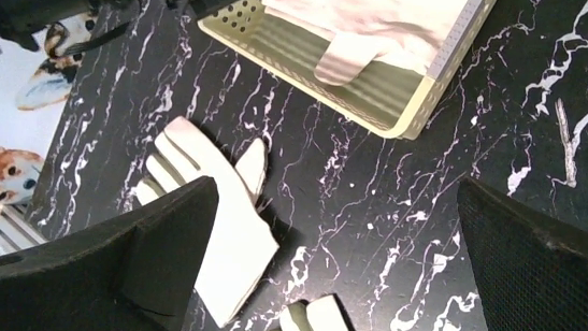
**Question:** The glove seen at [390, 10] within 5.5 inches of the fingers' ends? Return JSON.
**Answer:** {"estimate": false}

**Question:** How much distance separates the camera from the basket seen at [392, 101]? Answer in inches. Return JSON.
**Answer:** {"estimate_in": 17.9}

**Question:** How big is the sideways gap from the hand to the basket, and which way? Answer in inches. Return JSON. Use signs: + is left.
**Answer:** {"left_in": -2.1}

